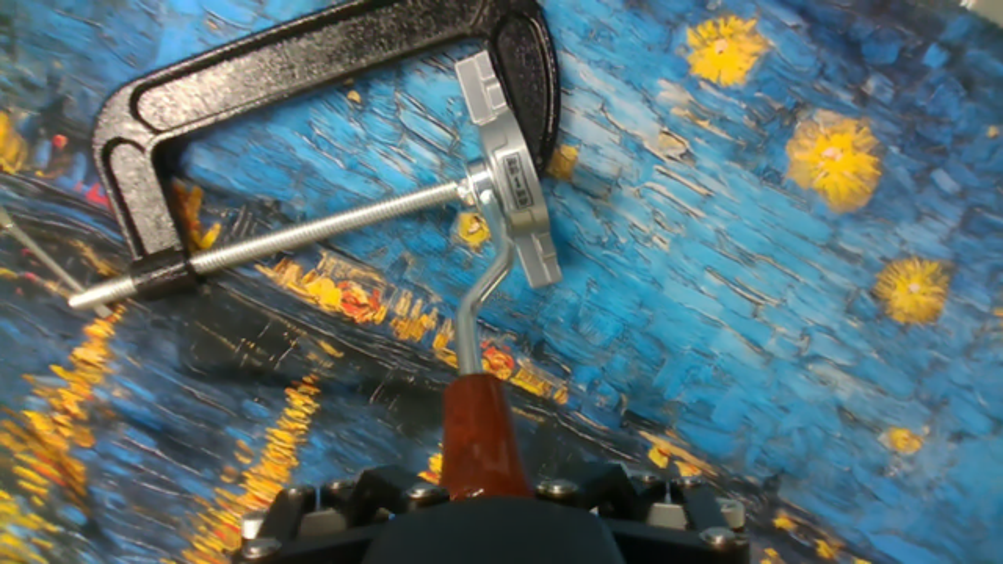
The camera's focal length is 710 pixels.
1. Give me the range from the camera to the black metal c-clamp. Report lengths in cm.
Somewhere near 44.0 cm.
